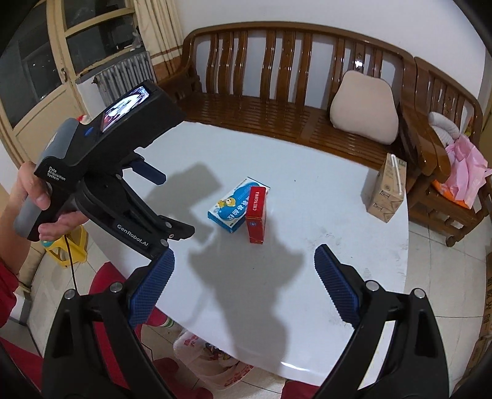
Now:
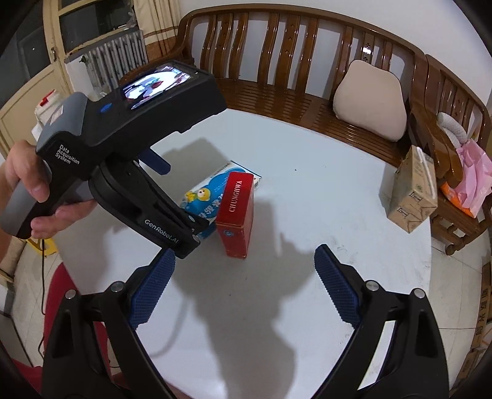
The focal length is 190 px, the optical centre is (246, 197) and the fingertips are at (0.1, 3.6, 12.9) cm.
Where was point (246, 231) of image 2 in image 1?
[263, 223]
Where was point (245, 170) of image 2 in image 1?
[258, 184]
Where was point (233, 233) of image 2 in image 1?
[256, 223]
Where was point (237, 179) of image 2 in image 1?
[256, 191]
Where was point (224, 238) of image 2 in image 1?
[249, 227]
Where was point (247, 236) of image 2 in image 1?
[263, 228]
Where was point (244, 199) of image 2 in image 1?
[261, 202]
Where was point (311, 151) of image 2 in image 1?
[306, 164]
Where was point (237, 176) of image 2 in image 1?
[256, 189]
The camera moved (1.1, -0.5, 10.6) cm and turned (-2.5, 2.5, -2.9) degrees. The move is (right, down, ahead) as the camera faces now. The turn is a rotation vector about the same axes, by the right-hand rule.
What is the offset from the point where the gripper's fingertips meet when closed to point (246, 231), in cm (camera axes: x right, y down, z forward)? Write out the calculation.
Match in image 1: (263, 223)
Lens distortion: small
Corrected for the turn = (263, 223) rotated by (2.5, -2.5, 2.9) degrees = (253, 215)
Disparity in y = 215 - 231 = -16 px
Pixels from centre = 215 - 197 = 18 px
Depth = (focal length · move down - pixels from centre · move ahead) / disparity = (190 · (-0.5) - 18 · 10.6) / (-16) = (-95 - 190.8) / (-16) = -285.8 / (-16) = 17.9 cm
Right of the camera = (x - centre x) · depth / focal length = (246 - 246) · 17.9 / 190 = 0.0 cm
Down from the camera = (y - centre y) · depth / focal length = (231 - 197) · 17.9 / 190 = 3.2 cm
From the fingertips = (right, down, depth) - fingertips = (0.0, 3.2, 17.9) - (0.1, 3.6, 12.9) = (-0.1, -0.4, 5.0) cm
Between the fingers? no
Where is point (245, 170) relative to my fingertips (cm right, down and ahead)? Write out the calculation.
Match in image 1: (258, 184)
Lens distortion: small
Corrected for the turn = (258, 184) rotated by (2.5, -2.5, 2.9) degrees = (251, 176)
Disparity in x = 251 - 245 = 6 px, too small to triangulate
Estimated depth ≈ 26.5 cm
Right of the camera = (x - centre x) · depth / focal length = (245 - 246) · 26.5 / 190 = -0.1 cm
Down from the camera = (y - centre y) · depth / focal length = (170 - 197) · 26.5 / 190 = -3.8 cm
From the fingertips = (right, down, depth) - fingertips = (-0.1, -3.8, 26.5) - (0.1, 3.6, 12.9) = (-0.2, -7.4, 13.6) cm
Between the fingers? no
